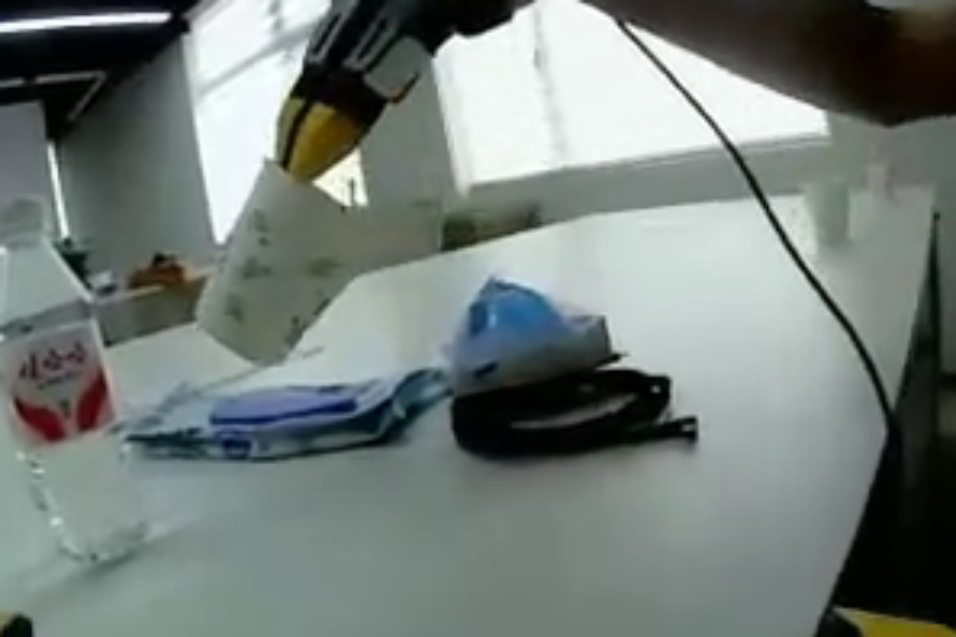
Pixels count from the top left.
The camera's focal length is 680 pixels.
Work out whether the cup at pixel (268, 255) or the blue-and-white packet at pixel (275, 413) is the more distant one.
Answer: blue-and-white packet
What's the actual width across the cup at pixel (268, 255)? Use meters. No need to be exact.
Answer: 0.06
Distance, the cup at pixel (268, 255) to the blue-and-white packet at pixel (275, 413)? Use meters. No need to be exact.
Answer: 0.17
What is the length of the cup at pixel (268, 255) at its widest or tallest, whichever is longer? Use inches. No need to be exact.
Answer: 3
